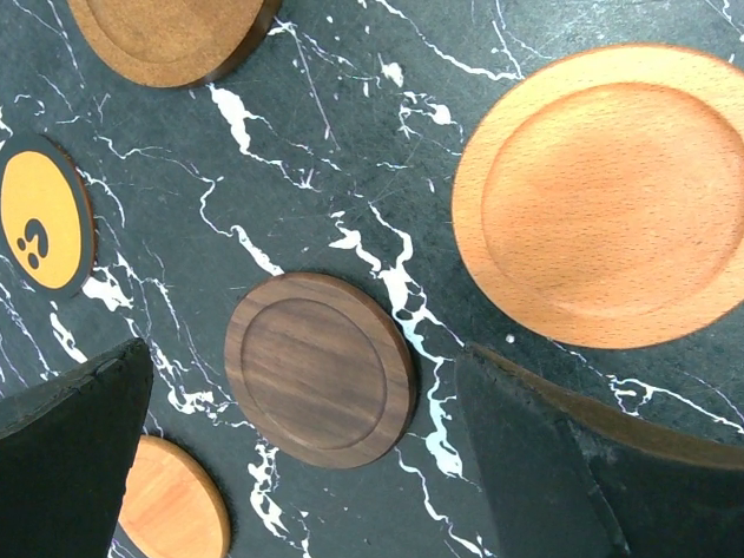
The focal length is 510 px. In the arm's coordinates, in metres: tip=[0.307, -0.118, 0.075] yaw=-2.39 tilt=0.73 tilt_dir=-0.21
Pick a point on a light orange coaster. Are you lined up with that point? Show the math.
Light orange coaster: pixel (626, 197)
Where the gripper would land if lowered vertically: (369, 296)
Error right in the picture ≈ 0.079 m
Error up in the picture ≈ 0.044 m
Picture right, in the arm's axes = (cos(yaw), sin(yaw)) = (cos(-2.39), sin(-2.39)) = (-0.731, -0.683)
Picture up, in the arm's axes = (-sin(yaw), cos(yaw)) = (0.683, -0.731)
Move = error right * picture right + error up * picture up = 0.079 * (-0.731, -0.683) + 0.044 * (0.683, -0.731) = (-0.028, -0.086) m
Goal = tip + move = (0.307, -0.118) + (-0.028, -0.086) = (0.279, -0.204) m
Length of the move = sqrt((-0.028)^2 + (-0.086)^2) = 0.090 m
Lined up (within 0.02 m)? 0.090 >= 0.02, so no
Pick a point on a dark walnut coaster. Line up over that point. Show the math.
Dark walnut coaster: pixel (317, 354)
Where the gripper would land if lowered vertically: (369, 296)
Error right in the picture ≈ -0.021 m
Error up in the picture ≈ -0.028 m
Picture right, in the arm's axes = (cos(yaw), sin(yaw)) = (cos(-2.39), sin(-2.39)) = (-0.731, -0.683)
Picture up, in the arm's axes = (-sin(yaw), cos(yaw)) = (0.683, -0.731)
Move = error right * picture right + error up * picture up = -0.021 * (-0.731, -0.683) + (-0.028) * (0.683, -0.731) = (-0.004, 0.035) m
Goal = tip + move = (0.307, -0.118) + (-0.004, 0.035) = (0.303, -0.083) m
Length of the move = sqrt((-0.004)^2 + 0.035^2) = 0.035 m
Already lined up (within 0.02 m)? 0.035 >= 0.02, so no
